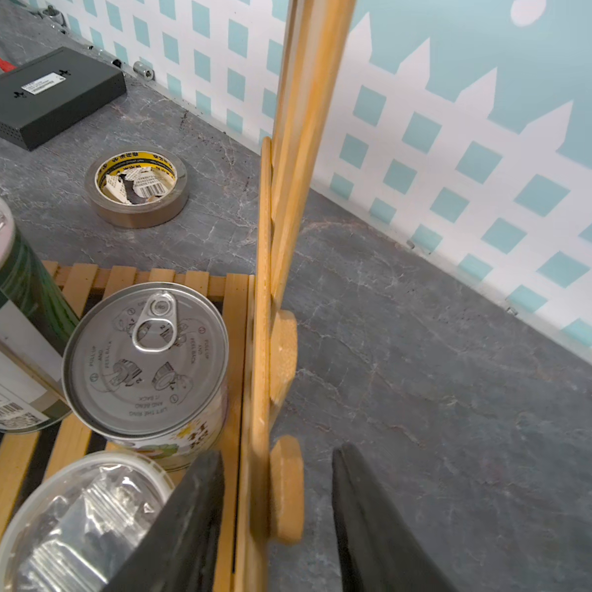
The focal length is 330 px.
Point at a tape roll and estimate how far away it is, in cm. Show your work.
Pixel: (148, 214)
Endpoints: (85, 190), (186, 184)
Apparent size = √((186 - 85)² + (190 - 184)²) = 101 px
Actual size ≈ 9.9 cm
Distance from the camera = focal length · actual size / apparent size = 330 · 9.9 / 101 = 32.3 cm
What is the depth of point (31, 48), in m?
0.497
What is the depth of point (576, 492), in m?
0.254
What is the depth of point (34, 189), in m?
0.345
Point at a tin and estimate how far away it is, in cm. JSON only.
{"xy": [148, 348], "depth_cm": 16.3}
